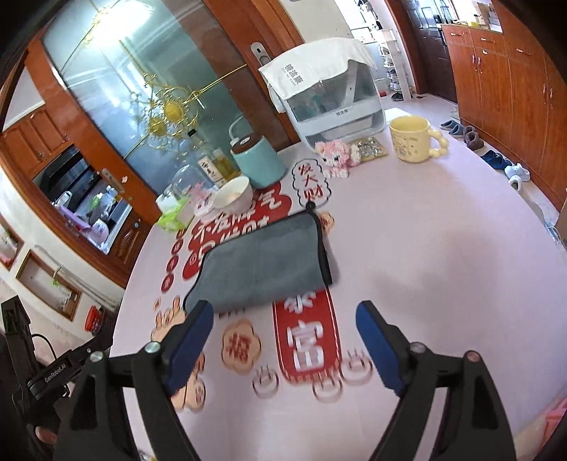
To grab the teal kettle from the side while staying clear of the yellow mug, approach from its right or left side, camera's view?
left
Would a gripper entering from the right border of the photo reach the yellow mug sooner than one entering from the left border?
yes
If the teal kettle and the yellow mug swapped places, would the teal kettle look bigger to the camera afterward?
yes
